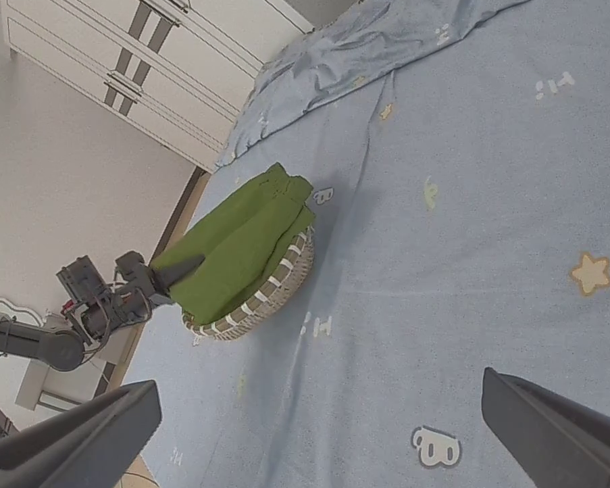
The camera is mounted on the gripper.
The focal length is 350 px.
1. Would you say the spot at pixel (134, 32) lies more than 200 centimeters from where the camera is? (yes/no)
No.
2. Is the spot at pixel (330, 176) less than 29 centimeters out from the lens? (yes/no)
No.
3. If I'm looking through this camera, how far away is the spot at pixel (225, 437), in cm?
It's roughly 52.1 centimeters from the lens.
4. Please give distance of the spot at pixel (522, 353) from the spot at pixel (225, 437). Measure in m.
Roughly 0.457 meters.
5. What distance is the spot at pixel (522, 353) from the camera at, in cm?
Approximately 26.2 centimeters.
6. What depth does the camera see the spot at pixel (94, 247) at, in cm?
I'd estimate 310.2 centimeters.
